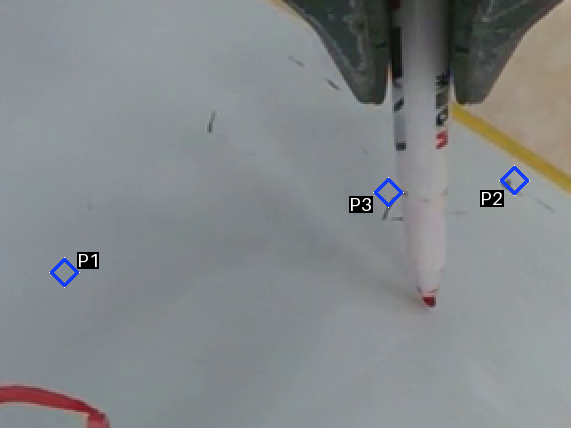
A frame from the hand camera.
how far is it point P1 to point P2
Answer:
12.0 cm.
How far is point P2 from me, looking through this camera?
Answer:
22.7 cm.
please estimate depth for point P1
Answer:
16.3 cm.
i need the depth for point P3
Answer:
20.8 cm.
